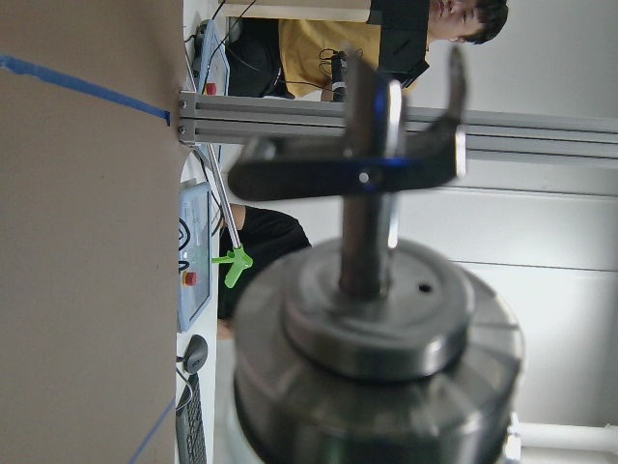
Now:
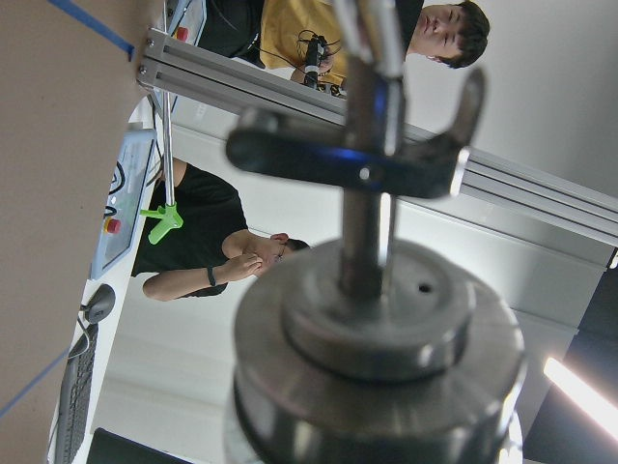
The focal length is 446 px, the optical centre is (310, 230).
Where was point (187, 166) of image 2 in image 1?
[246, 209]
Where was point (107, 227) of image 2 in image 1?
[185, 281]
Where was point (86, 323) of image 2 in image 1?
[186, 374]
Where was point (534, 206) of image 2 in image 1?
[597, 155]
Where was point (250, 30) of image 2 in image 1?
[272, 67]
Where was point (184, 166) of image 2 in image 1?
[243, 209]
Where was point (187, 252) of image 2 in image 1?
hidden
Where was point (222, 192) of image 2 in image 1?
[283, 225]
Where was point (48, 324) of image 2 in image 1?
[152, 379]
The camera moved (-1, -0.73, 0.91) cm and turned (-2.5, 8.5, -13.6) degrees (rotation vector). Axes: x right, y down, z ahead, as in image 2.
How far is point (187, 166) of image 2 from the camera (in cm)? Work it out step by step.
In image 1: (246, 209)
Lens distortion: small
Without the rotation = (246, 209) rotated by (2.5, -8.5, 13.6) degrees = (186, 166)
Parallax in x = 186 - 187 = -1 px, too small to triangulate
Depth ≈ 156.9 cm
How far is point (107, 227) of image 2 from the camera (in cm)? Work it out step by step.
In image 1: (185, 281)
Lens distortion: small
Without the rotation = (185, 281) rotated by (2.5, -8.5, 13.6) degrees = (104, 223)
Parallax in y = 223 - 227 = -4 px, too small to triangulate
Depth ≈ 83.4 cm
